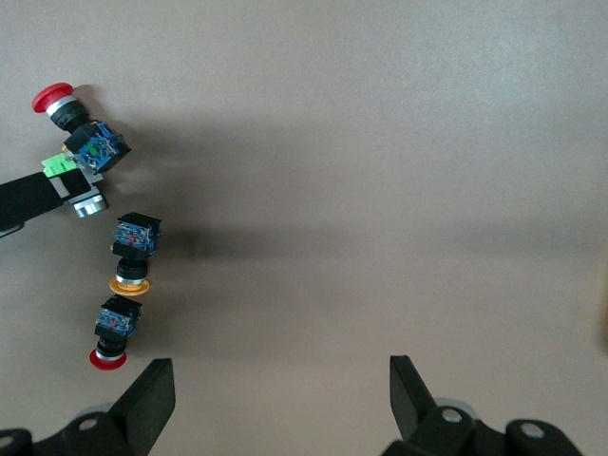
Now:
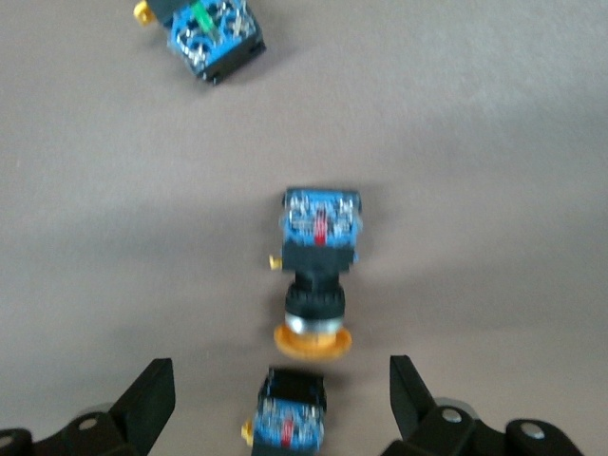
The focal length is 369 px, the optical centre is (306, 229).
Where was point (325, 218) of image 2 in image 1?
[133, 235]
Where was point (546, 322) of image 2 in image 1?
[249, 301]
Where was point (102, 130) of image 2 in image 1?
[39, 163]
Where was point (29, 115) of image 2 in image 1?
[2, 147]
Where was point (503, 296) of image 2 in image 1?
[229, 285]
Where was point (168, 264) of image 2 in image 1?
[69, 234]
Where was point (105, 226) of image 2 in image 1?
hidden
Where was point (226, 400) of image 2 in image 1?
[93, 306]
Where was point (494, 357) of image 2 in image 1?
[224, 313]
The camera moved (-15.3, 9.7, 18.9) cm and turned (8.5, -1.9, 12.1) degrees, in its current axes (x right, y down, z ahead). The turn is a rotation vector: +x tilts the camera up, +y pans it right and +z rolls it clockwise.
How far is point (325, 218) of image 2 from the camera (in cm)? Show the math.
In image 1: (133, 235)
Lens distortion: small
Corrected for the turn = (133, 235) rotated by (-8.5, 1.9, -12.1) degrees = (155, 325)
Parallax in x = 155 - 325 = -170 px
Pixels from centre = 155 - 306 = -151 px
Depth = (focal length * move right - pixels from centre * move ahead) / parallax = (369 * (-15.3) - (-151) * 18.9) / (-170) = (-5645.7 - (-2853.9)) / (-170) = -2791.8 / (-170) = 16.4 cm
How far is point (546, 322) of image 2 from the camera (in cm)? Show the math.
In image 1: (249, 301)
Lens distortion: small
Corrected for the turn = (249, 301) rotated by (-8.5, 1.9, -12.1) degrees = (282, 369)
Parallax in x = 282 - 546 = -264 px
Pixels from centre = 282 - 306 = -24 px
Depth = (focal length * move right - pixels from centre * move ahead) / parallax = (369 * (-15.3) - (-24) * 18.9) / (-264) = (-5645.7 - (-453.6)) / (-264) = -5192.1 / (-264) = 19.7 cm
